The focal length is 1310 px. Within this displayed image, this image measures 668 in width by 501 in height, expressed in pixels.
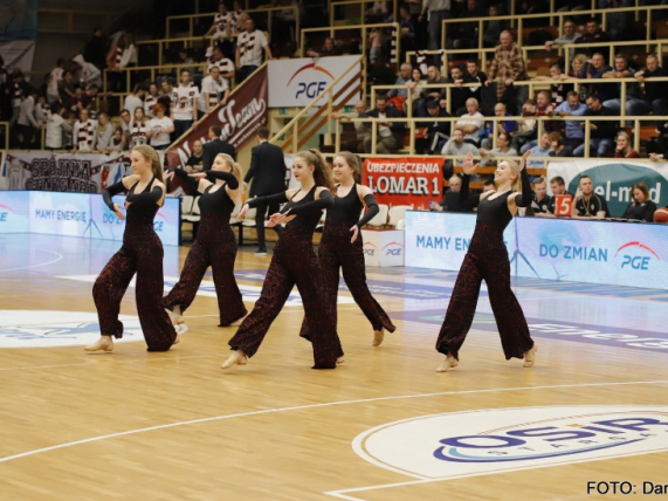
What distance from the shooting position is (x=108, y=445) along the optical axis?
8.86m

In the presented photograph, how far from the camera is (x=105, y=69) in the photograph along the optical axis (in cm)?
3713

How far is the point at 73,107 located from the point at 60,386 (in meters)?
25.8

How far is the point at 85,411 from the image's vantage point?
1008 centimetres

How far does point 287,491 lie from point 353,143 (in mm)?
20392

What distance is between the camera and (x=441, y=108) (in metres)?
26.0

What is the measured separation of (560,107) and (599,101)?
803 millimetres

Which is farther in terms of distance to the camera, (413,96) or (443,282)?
(413,96)

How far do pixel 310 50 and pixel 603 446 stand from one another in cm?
2331

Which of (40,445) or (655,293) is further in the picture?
(655,293)

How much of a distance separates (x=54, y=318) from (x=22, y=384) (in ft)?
14.8

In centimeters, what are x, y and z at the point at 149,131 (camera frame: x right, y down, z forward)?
(-442, -284, 3135)

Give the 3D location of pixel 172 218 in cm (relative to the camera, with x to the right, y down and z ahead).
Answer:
(-323, -64, 2622)

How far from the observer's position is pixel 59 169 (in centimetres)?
3473

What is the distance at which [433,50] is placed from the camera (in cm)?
2831

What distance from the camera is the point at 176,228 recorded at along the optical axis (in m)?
26.2

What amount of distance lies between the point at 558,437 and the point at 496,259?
3267 mm

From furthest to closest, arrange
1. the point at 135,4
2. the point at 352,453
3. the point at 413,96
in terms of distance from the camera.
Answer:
the point at 135,4 > the point at 413,96 > the point at 352,453

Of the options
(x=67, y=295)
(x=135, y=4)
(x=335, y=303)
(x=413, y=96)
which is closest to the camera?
(x=335, y=303)

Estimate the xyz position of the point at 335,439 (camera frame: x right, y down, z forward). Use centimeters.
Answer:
(1, 132, 915)

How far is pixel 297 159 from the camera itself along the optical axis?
1209 cm

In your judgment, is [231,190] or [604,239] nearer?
[231,190]

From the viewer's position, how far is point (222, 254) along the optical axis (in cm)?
1487
